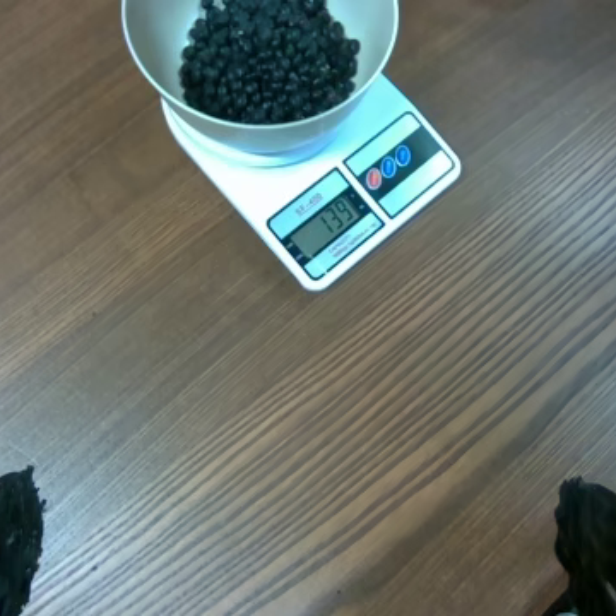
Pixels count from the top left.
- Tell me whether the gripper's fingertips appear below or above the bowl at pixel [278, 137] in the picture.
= below
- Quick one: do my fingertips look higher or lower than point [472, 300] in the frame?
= lower
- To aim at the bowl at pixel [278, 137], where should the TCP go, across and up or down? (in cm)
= 2.1 to the left / 1.8 up
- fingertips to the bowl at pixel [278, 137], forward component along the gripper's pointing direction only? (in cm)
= 27.6
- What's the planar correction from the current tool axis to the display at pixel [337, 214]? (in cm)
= 1.8 to the right / 4.2 down
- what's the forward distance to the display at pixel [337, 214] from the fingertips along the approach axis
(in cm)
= 31.4
